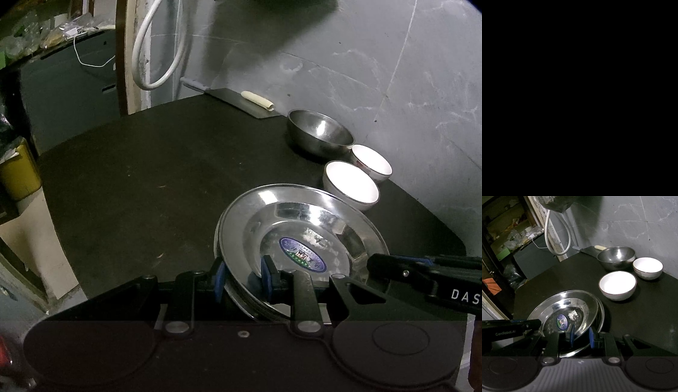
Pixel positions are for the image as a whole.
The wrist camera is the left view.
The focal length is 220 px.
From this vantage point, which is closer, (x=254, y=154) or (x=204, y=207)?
(x=204, y=207)

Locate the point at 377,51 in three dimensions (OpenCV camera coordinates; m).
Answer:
(0.239, -0.279, 0.278)

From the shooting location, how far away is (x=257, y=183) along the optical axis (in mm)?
297

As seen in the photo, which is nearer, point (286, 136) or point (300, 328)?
point (300, 328)

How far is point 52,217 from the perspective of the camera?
0.196 metres

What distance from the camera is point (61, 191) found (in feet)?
0.736

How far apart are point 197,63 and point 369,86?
0.473 m

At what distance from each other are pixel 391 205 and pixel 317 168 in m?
0.147

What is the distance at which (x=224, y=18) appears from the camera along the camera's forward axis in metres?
0.418

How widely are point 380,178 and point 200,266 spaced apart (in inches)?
12.50

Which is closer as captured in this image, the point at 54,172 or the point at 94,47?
the point at 54,172

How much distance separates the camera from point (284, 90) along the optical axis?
1.468 feet

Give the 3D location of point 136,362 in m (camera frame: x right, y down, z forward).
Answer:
(-0.027, 0.039, 0.041)

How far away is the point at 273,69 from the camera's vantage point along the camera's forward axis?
43.6 cm

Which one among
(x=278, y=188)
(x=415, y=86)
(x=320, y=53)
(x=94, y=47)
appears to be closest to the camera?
(x=278, y=188)

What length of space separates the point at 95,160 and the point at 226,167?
7.74 inches

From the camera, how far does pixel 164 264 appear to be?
0.196 m

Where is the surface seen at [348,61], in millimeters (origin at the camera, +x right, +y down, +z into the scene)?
(197, -273, 327)

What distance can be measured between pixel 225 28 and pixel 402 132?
1.557ft

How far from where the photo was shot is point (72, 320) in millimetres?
51

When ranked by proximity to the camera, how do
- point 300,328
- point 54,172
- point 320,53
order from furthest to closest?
1. point 320,53
2. point 54,172
3. point 300,328

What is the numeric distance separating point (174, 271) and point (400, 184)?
1.434 ft

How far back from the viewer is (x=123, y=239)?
0.203 metres
